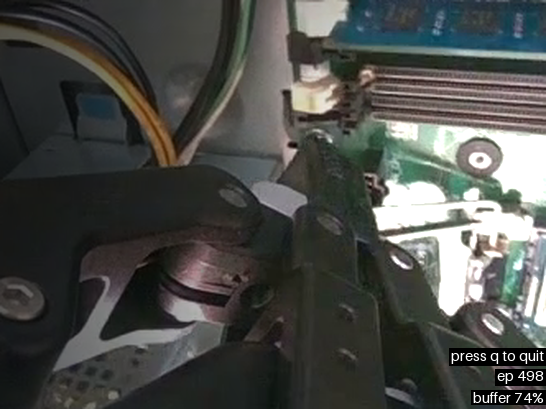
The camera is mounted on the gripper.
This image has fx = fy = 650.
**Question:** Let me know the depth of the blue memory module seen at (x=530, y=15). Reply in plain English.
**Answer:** The camera is 13.0 centimetres from the blue memory module seen at (x=530, y=15).

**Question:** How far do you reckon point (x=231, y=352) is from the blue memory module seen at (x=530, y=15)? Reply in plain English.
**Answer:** My estimate is 9.1 centimetres.

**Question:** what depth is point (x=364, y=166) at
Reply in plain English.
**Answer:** Close to 18.4 centimetres.

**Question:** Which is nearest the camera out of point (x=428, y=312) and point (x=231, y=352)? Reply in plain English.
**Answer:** Point (x=231, y=352) is closer.

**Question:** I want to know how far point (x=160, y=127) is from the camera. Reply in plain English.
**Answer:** That's 16.5 centimetres.

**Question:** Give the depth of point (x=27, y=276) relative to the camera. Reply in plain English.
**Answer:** 7.8 centimetres from the camera.

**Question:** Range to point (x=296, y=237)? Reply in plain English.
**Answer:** Depth: 11.7 centimetres.

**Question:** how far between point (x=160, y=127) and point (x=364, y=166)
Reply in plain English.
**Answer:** Around 5.8 centimetres, point to point.

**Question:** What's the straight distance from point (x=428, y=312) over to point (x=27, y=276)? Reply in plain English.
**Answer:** Roughly 7.2 centimetres.

